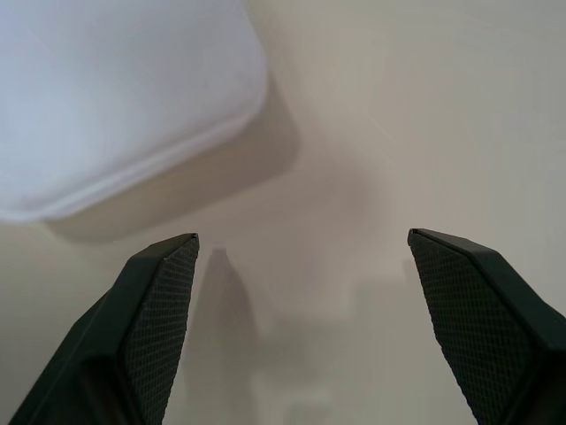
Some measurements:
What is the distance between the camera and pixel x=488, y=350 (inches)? ~2.6 inches
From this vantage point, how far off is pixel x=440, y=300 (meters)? ~0.085 meters
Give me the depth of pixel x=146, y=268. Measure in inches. ~2.8 inches
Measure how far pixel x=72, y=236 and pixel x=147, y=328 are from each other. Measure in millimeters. ~63 millimeters
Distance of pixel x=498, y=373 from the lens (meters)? ~0.064 meters
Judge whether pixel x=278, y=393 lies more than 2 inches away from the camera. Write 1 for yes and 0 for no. 1
